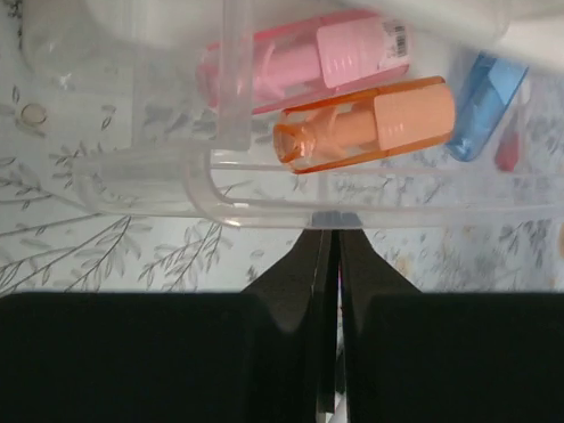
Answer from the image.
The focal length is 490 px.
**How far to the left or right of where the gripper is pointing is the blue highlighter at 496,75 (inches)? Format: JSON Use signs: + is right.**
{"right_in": 3}

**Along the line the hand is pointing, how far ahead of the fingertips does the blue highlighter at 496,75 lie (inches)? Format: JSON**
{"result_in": 3}

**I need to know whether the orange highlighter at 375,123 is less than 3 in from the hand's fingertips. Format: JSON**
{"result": true}

